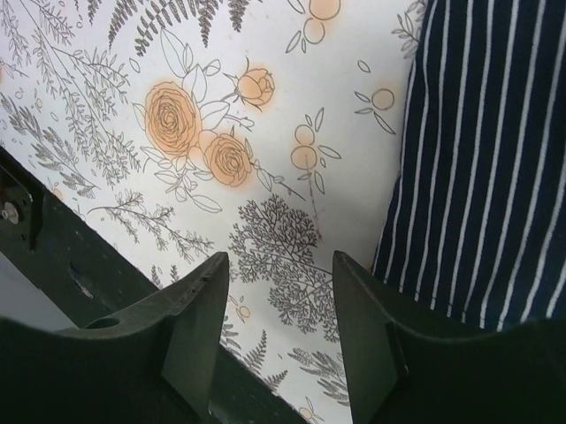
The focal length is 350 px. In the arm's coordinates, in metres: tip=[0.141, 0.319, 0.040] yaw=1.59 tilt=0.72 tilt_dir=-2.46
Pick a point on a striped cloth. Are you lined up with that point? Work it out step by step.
Striped cloth: at (472, 243)
Going straight down, the gripper lands at: (306, 240)
Offset right in the picture ≈ 0.071 m
Offset up in the picture ≈ 0.015 m
Picture right, in the arm's axes = (cos(yaw), sin(yaw)) = (cos(1.59), sin(1.59)) = (-0.019, 1.000)
Picture up, in the arm's axes = (-sin(yaw), cos(yaw)) = (-1.000, -0.019)
Move = offset right × picture right + offset up × picture up = 0.071 × (-0.019, 1.000) + 0.015 × (-1.000, -0.019) = (-0.016, 0.071) m
Target = tip + move = (0.141, 0.319) + (-0.016, 0.071) = (0.125, 0.390) m
Length of the move = √((-0.016)² + 0.071²) = 0.073 m
Lined up (within 0.02 m)? 0.073 ≥ 0.02, so no
